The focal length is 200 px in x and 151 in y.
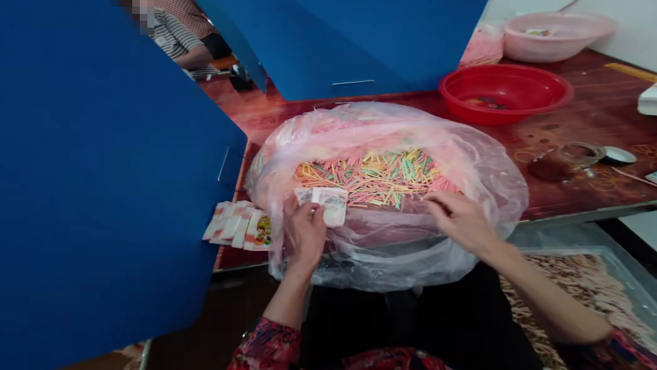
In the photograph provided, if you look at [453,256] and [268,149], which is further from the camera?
[268,149]

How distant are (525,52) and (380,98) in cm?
56.5

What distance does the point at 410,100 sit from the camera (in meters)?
0.628

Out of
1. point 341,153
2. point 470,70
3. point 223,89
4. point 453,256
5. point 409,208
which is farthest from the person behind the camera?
point 223,89

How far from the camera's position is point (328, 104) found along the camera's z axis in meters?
0.715

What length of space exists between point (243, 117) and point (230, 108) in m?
0.126

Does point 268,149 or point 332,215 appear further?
point 268,149

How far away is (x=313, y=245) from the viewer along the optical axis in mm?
339

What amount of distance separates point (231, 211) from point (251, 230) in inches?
2.93

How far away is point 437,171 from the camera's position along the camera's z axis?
0.433 m

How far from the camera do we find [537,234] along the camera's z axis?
0.941 meters

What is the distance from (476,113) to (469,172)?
11.29 inches

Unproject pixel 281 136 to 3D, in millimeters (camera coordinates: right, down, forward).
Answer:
(-118, -165, 502)

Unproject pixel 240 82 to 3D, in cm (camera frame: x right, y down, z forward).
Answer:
(-37.9, -59.4, 84.9)

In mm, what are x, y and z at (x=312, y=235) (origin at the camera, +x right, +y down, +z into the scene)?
(-26, 112, 345)

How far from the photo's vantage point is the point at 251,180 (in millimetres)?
494

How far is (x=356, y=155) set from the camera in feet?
1.561

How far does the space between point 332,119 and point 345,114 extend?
0.061 meters

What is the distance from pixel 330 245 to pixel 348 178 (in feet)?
0.682

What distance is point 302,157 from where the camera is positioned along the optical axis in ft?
1.475

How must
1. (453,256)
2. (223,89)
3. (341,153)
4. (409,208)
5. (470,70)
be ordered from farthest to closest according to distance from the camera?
(223,89), (470,70), (341,153), (409,208), (453,256)

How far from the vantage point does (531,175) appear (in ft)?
1.365

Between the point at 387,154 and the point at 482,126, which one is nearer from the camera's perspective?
the point at 387,154
